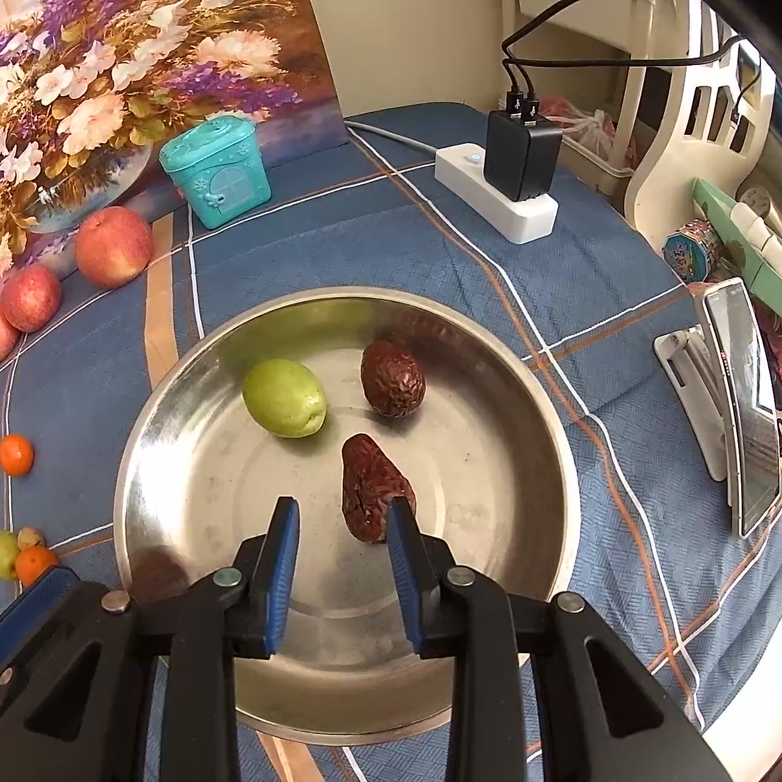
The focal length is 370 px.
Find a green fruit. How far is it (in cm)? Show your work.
Location: (282, 392)
Edges: (275, 434), (293, 361)
Size in the image = √((293 − 275)² + (434 − 361)²) = 75 px
Real size ≈ 3.8 cm
Depth = focal length × real size ÷ size in the image = 370 × 3.8 ÷ 75 = 18.7 cm
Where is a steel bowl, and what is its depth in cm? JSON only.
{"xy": [483, 452], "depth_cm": 17.7}
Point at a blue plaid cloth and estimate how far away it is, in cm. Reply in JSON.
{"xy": [583, 299], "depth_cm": 20.2}
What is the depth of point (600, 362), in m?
0.185
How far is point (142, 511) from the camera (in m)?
0.174
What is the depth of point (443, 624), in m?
0.066
